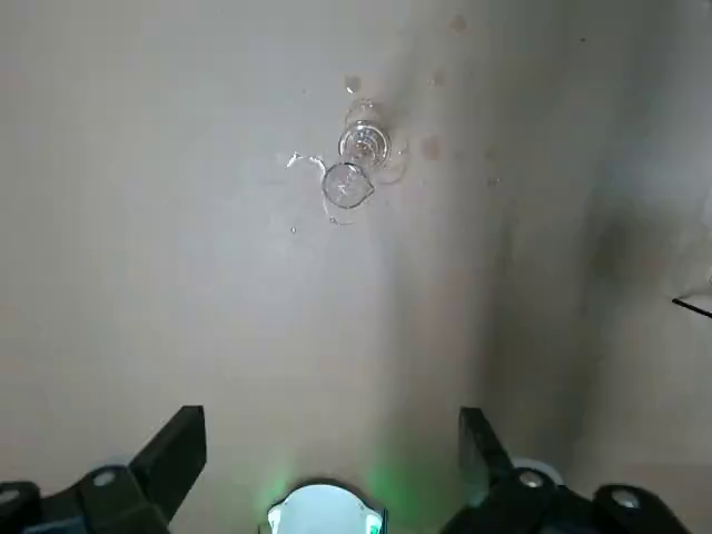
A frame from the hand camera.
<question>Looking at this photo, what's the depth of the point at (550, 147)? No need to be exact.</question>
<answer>In camera coordinates, the point at (550, 147) has a depth of 49 centimetres.</answer>
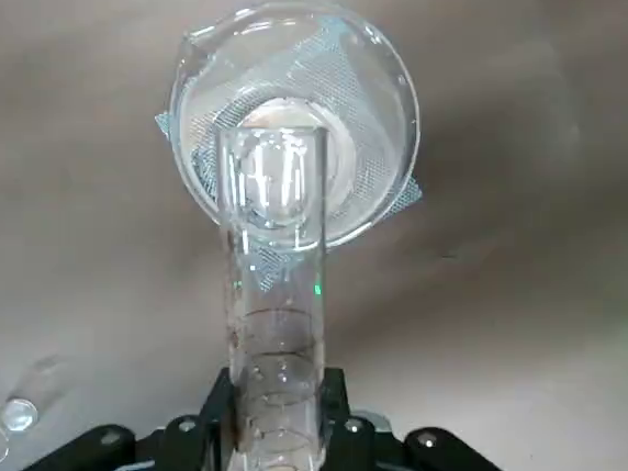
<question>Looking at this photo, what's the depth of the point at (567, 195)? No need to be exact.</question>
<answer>In camera coordinates, the point at (567, 195) has a depth of 44 centimetres.</answer>
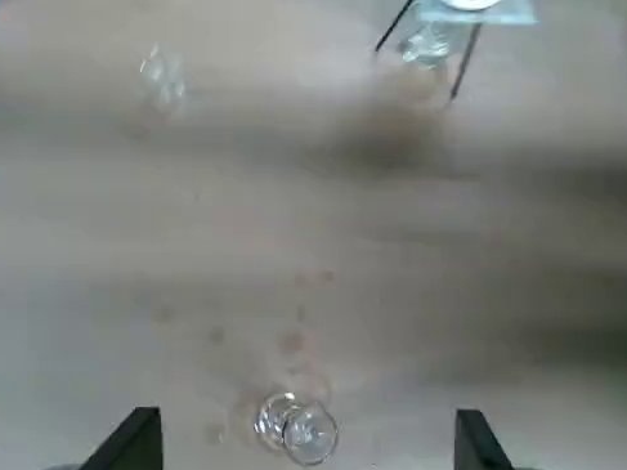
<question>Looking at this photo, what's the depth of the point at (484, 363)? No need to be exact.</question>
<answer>In camera coordinates, the point at (484, 363) has a depth of 52 centimetres.</answer>
